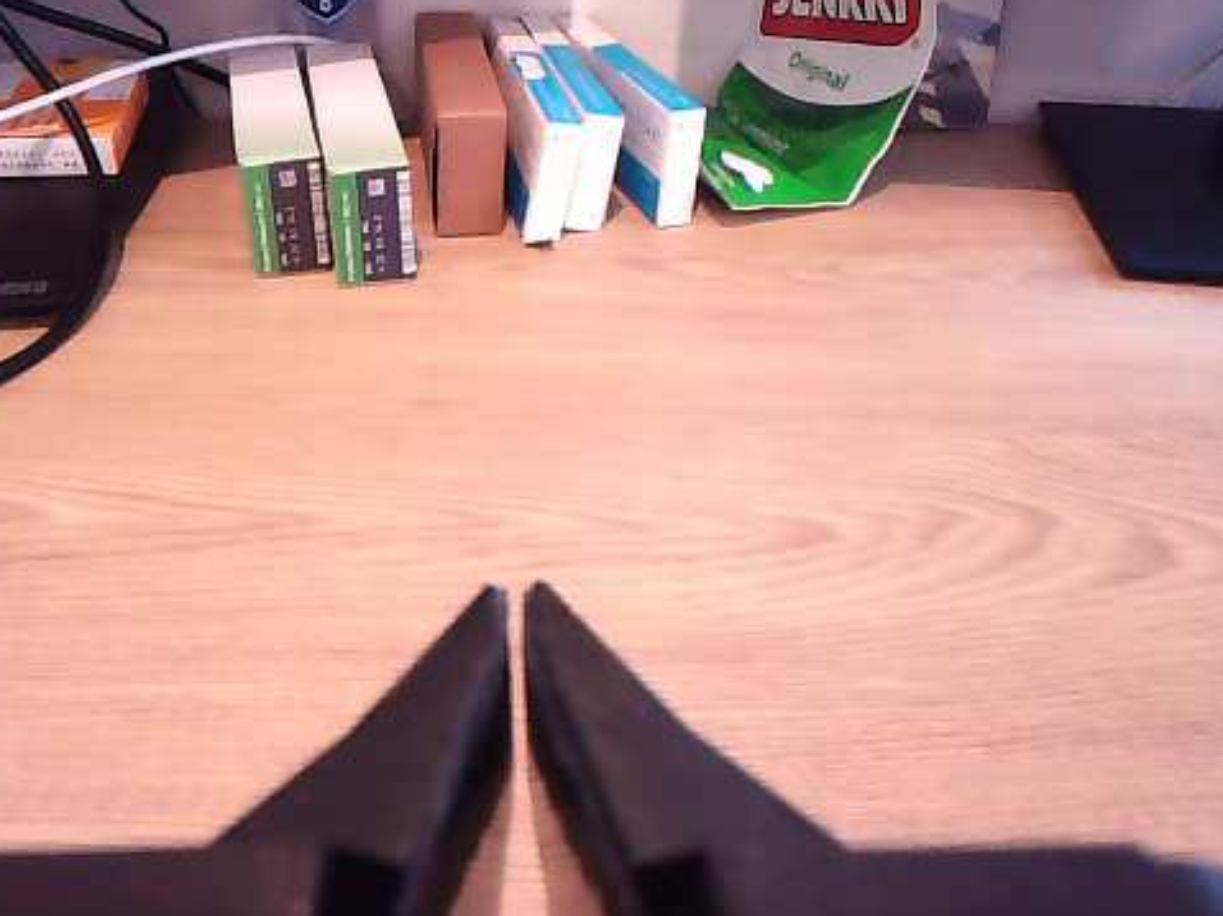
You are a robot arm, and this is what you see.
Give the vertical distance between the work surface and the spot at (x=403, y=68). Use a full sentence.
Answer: The spot at (x=403, y=68) is 2.6 centimetres above the work surface.
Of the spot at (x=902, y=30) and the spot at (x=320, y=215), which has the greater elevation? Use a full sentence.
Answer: The one that's higher is the spot at (x=902, y=30).
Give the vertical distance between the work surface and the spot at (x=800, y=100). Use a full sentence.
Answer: Relative to the work surface, the height of the spot at (x=800, y=100) is 2.6 centimetres.
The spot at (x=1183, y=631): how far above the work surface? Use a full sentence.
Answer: Relative to the work surface, the height of the spot at (x=1183, y=631) is 0.0 centimetres.
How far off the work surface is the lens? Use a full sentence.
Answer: The camera is 22.0 centimetres above the work surface.
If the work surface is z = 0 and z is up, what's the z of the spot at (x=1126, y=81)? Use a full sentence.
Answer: Measured up from the work surface, the spot at (x=1126, y=81) is at 1.9 centimetres.
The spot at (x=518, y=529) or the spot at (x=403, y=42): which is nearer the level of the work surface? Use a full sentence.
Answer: Of the spot at (x=518, y=529) and the spot at (x=403, y=42), the spot at (x=518, y=529) is lower.
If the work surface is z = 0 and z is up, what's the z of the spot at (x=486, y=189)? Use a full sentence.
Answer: The spot at (x=486, y=189) is 2.1 centimetres above the work surface.
